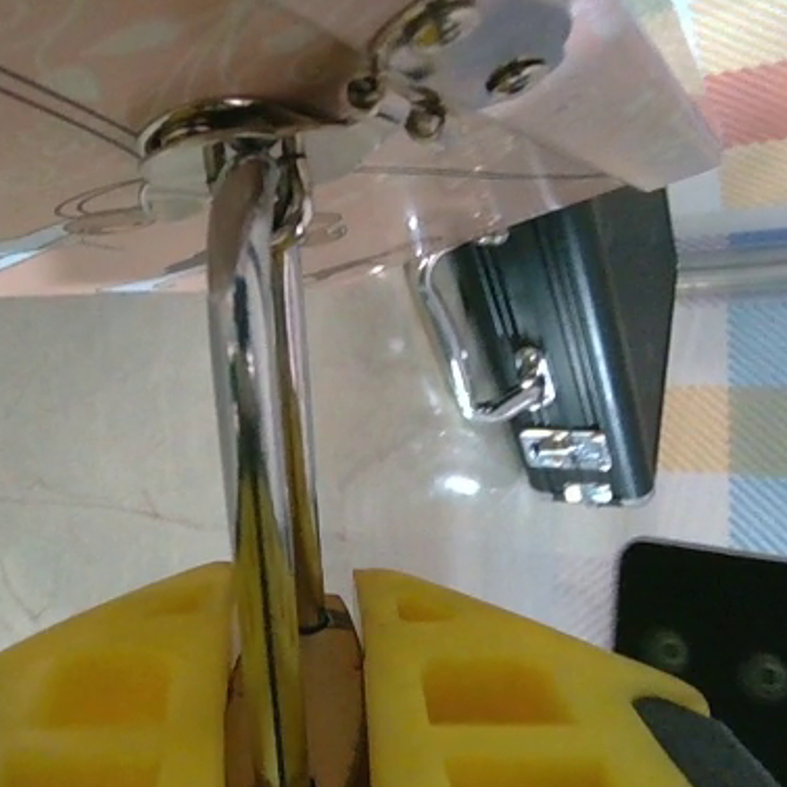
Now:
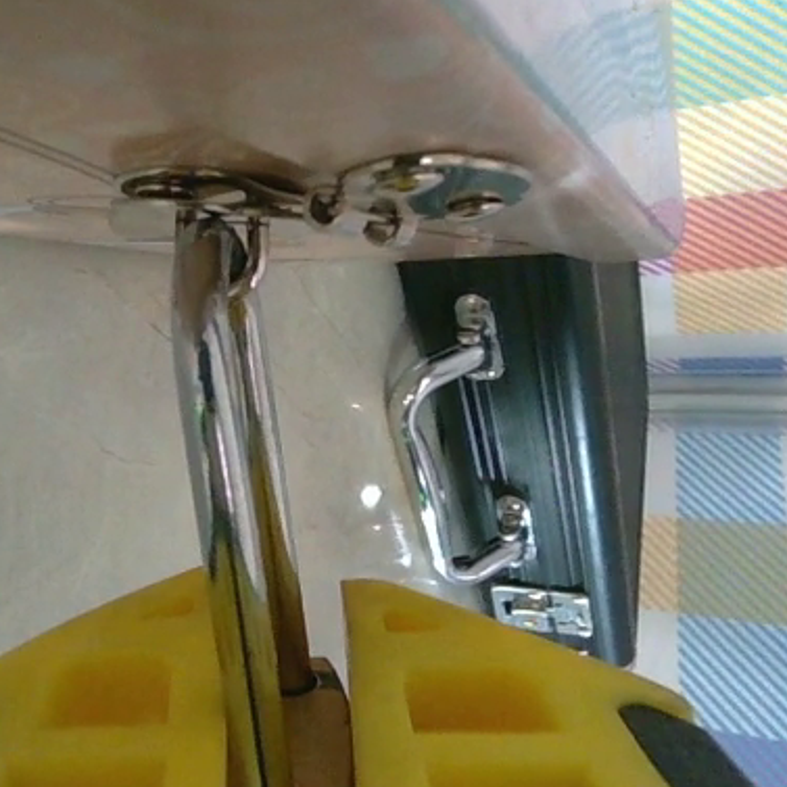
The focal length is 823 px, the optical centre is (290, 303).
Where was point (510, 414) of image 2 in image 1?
[519, 276]
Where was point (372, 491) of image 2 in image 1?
[396, 341]
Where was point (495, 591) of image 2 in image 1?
[523, 436]
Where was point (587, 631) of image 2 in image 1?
[606, 465]
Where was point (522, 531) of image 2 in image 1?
[539, 378]
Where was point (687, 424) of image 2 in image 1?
[739, 297]
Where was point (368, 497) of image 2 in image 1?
[393, 344]
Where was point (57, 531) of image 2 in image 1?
[135, 346]
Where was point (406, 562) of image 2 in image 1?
[434, 406]
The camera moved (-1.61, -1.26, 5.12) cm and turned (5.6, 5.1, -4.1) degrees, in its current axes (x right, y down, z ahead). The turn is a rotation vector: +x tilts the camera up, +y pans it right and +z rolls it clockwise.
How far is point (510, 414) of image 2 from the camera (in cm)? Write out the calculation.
In image 1: (519, 276)
Lens distortion: small
With the camera's turn undone = (519, 276) rotated by (-5.6, -5.1, 4.1) degrees = (441, 370)
Shift in x = 441 - 510 = -69 px
Pixels from centre = 441 - 290 = 151 px
Depth = (focal length × move right - pixels from centre × move ahead) / shift = (823 × (-1.61) - 151 × 5.12) / (-69) = (-1325.03 - 773.12) / (-69) = -2098.15 / (-69) = 30.4 cm
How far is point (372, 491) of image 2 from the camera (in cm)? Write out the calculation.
In image 1: (396, 341)
Lens distortion: small
With the camera's turn undone = (396, 341) rotated by (-5.6, -5.1, 4.1) degrees = (317, 427)
Shift in y = 427 - 491 = -64 px
Pixels from centre = 427 - 303 = 124 px
Depth = (focal length × move down - pixels from centre × move ahead) / shift = (823 × (-1.26) - 124 × 5.12) / (-64) = (-1036.98 - 634.88) / (-64) = -1671.86 / (-64) = 26.1 cm
